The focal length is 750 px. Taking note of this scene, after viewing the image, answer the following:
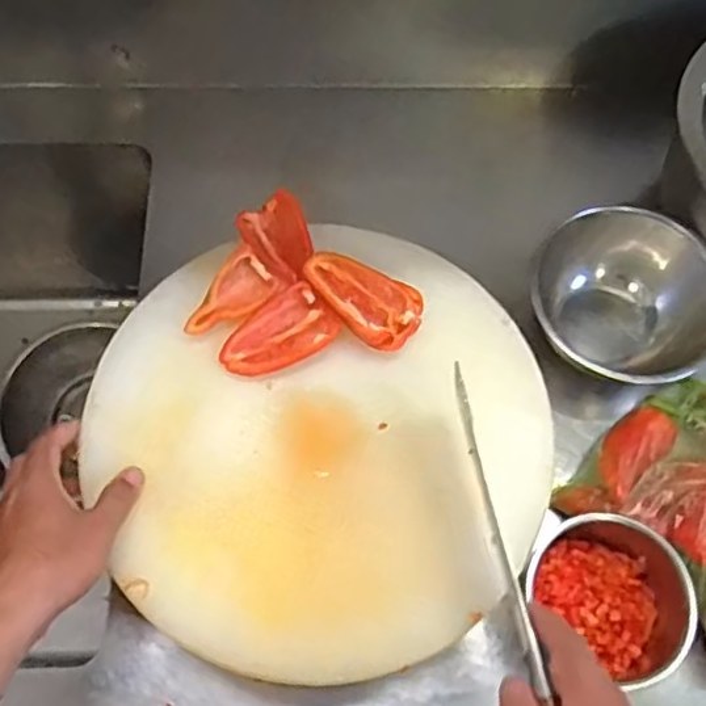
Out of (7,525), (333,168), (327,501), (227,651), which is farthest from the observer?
(333,168)

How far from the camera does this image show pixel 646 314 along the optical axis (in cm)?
69.8

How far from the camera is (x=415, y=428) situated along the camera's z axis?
1.928ft

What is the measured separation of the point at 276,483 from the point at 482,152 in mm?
464

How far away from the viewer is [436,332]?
0.605 metres

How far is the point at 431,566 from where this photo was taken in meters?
0.551

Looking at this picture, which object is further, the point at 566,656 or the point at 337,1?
the point at 337,1

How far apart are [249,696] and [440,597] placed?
0.174 m

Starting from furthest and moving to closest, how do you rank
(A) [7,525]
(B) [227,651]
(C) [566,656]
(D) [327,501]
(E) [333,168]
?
(E) [333,168] → (D) [327,501] → (B) [227,651] → (A) [7,525] → (C) [566,656]

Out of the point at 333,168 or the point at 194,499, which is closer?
the point at 194,499

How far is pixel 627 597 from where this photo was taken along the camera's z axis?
56.9 cm

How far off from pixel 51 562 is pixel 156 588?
0.089 meters

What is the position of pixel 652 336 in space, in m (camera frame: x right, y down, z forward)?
(0.271, -0.015, 0.678)

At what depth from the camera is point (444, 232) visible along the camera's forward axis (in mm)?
879

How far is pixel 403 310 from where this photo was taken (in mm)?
593

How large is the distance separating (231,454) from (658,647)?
35.3 cm

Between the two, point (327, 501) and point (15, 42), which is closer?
point (327, 501)

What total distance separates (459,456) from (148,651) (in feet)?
0.950

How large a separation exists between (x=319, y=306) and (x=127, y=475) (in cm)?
19.7

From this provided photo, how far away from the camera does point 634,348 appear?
2.251ft

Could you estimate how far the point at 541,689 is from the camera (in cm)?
42.0

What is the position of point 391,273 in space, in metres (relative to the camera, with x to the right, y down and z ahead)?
(0.033, -0.067, 0.629)

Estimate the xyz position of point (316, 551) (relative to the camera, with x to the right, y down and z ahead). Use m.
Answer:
(-0.027, 0.149, 0.563)
